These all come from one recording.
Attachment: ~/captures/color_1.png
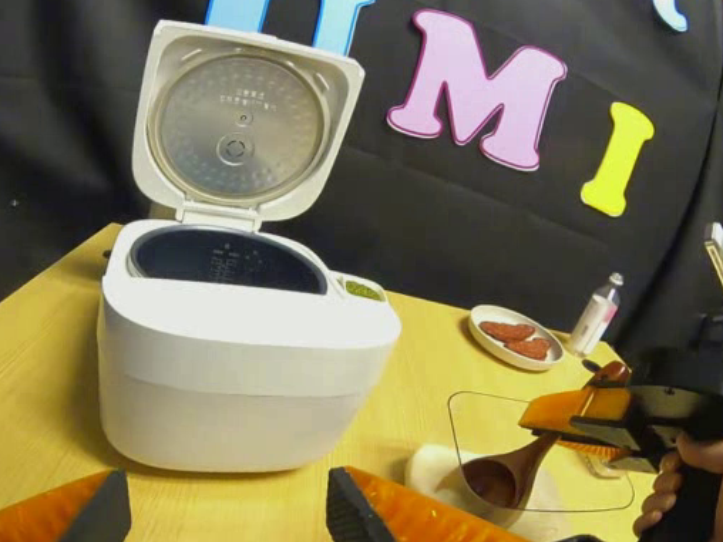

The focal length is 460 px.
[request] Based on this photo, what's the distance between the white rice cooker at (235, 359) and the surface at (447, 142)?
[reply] Around 73.7 cm.
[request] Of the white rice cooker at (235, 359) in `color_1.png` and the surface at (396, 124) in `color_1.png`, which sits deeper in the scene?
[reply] The surface at (396, 124) in `color_1.png`.
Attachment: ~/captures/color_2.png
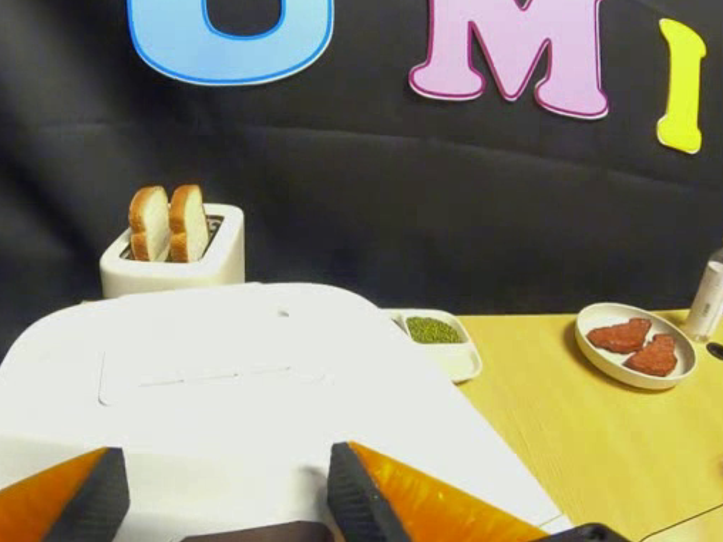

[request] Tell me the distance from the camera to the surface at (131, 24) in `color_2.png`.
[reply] Around 46.8 cm.
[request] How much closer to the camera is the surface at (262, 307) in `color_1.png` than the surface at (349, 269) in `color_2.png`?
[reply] 35.8 cm.
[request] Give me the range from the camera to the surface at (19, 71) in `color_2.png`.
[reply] Around 43.5 cm.
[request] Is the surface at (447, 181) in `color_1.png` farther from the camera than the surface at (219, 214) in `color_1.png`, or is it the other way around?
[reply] The surface at (447, 181) in `color_1.png`.
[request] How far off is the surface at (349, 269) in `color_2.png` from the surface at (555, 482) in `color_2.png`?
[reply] Around 43.0 cm.
